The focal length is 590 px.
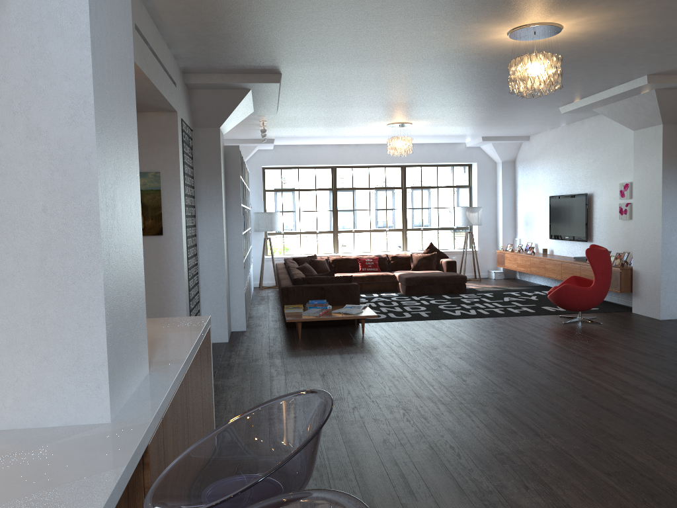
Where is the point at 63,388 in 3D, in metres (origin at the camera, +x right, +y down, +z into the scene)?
(-0.85, 0.41, 1.80)

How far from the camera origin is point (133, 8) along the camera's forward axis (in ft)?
12.4

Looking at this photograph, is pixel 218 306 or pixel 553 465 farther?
pixel 218 306

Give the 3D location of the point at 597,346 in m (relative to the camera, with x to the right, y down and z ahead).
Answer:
(2.80, 1.00, 6.33)

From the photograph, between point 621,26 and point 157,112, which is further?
point 157,112

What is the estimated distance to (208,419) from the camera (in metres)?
3.46

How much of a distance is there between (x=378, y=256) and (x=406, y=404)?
24.1 ft

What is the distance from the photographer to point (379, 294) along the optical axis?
10.8m

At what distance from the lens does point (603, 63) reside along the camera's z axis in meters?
6.11

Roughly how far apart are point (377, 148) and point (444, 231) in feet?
8.10

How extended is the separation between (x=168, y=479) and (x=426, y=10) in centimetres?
388

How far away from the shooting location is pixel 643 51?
5.68m

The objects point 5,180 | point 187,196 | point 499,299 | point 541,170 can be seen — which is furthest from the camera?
point 541,170

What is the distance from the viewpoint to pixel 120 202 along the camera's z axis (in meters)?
2.04

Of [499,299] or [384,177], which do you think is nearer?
[499,299]

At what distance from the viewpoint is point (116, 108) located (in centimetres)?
202

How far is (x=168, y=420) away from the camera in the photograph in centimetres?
214

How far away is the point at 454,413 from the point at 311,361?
2.01 meters

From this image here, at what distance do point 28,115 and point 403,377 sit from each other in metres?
4.18

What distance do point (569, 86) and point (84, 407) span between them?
275 inches

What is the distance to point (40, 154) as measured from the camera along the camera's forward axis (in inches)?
69.0

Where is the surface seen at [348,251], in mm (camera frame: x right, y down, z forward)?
(214, -52, 13092)

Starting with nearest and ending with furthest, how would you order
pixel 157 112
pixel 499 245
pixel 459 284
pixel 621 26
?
pixel 621 26 → pixel 157 112 → pixel 459 284 → pixel 499 245
